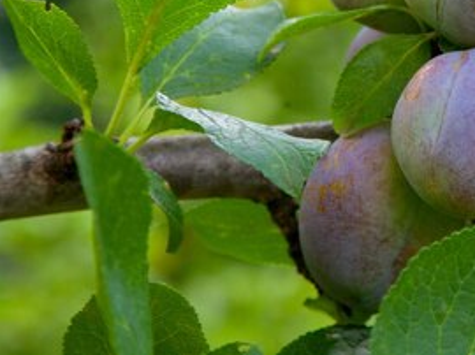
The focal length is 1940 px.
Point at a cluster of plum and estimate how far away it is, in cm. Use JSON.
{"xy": [461, 90], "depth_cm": 44.7}
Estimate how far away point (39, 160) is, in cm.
48.3
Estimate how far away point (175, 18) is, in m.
0.471
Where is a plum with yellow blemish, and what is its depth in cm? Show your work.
Pixel: (363, 220)
Opposite edges: (358, 311), (368, 129)
Span in pixels = √((368 − 358)² + (311 − 129)²) = 182 px
Real span ≈ 4.5 cm
Depth = focal length × real span / span in pixels = 1940 × 4.5 / 182 = 48.0 cm
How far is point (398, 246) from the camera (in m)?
0.471
